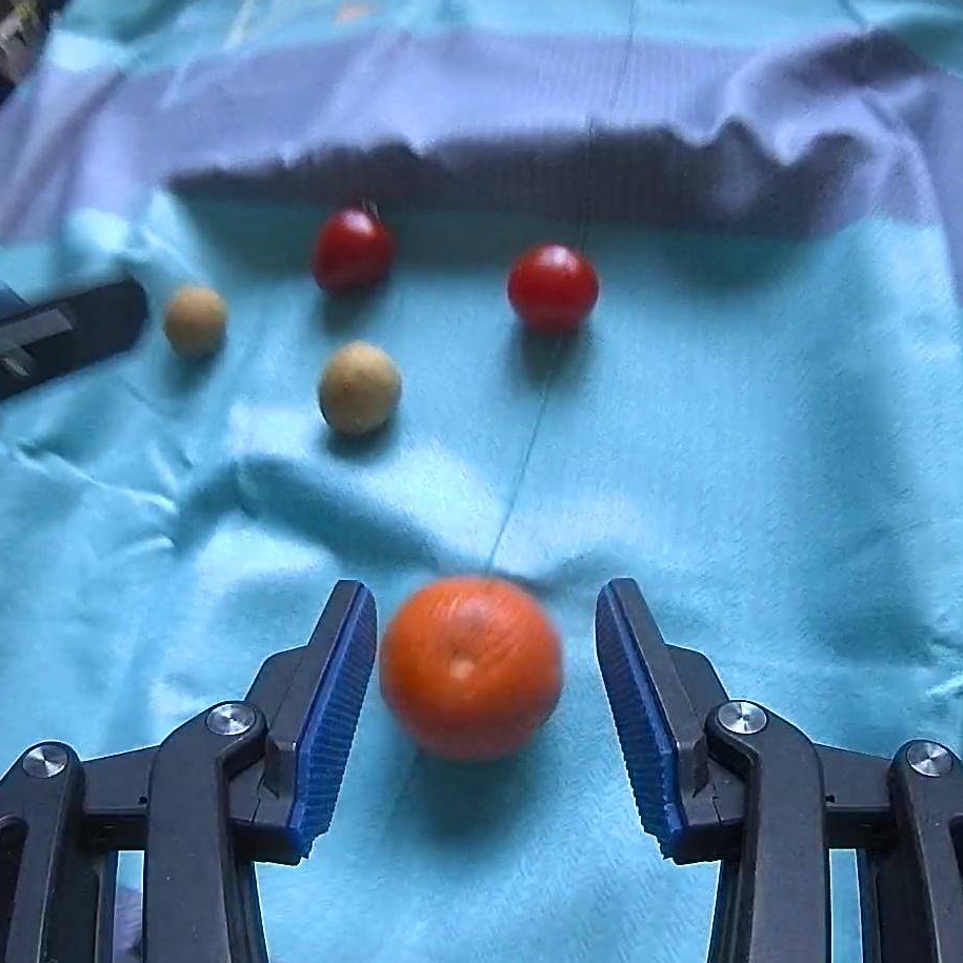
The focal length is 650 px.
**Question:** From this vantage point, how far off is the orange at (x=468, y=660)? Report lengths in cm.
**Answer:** 12.7

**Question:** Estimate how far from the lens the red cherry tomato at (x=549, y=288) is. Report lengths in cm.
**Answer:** 19.3

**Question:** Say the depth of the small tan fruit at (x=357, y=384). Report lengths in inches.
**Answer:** 7.4

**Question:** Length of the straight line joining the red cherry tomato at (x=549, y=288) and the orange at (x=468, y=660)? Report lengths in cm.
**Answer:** 11.3

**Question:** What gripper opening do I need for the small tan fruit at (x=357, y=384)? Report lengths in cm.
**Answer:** 2.4

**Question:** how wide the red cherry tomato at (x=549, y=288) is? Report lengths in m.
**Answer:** 0.027

